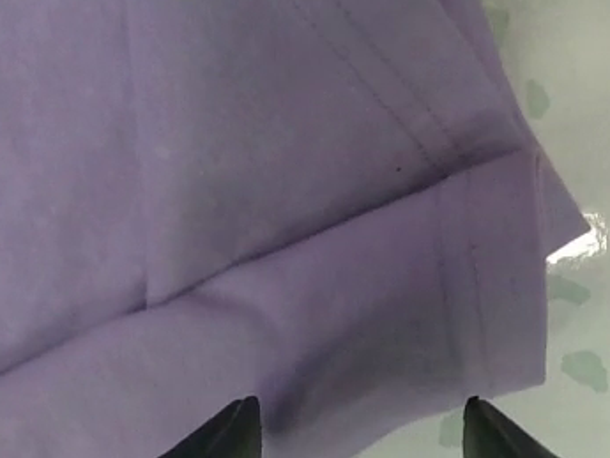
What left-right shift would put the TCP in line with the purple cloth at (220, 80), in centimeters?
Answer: 2.4 centimeters to the left
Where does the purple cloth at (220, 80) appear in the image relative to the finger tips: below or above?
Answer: above
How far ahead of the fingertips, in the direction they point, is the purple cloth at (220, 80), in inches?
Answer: 1.1 inches
